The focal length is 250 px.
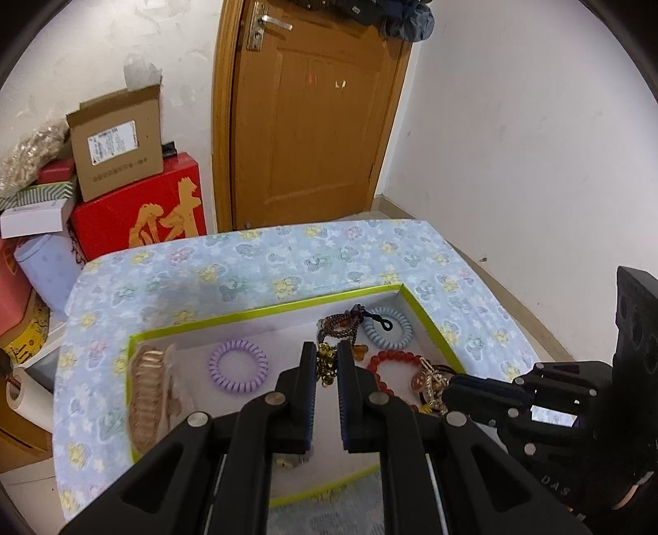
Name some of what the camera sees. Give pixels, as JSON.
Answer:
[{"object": "gold bead chain", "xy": [324, 366]}]

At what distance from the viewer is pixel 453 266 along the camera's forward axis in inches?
14.27

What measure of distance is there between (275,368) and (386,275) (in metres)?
0.19

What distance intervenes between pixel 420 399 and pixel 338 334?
0.10 metres

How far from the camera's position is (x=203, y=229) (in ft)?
2.38

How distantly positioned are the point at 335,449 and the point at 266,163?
3.013 ft

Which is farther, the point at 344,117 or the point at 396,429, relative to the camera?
the point at 344,117

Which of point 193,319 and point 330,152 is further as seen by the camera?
point 330,152

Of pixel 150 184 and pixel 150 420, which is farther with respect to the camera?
pixel 150 184

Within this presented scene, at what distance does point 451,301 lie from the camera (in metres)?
0.31

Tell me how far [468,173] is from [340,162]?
2.026 feet

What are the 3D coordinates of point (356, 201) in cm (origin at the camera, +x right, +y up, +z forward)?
(17.5, 45.7, 135.8)

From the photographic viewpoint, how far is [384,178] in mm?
1374

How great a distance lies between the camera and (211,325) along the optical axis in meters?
0.20

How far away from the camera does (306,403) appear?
0.08 m

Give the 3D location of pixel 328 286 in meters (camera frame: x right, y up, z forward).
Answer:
(0.003, -0.004, 0.292)

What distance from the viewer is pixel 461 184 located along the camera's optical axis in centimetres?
103.1

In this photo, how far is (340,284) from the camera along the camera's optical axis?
0.30 m
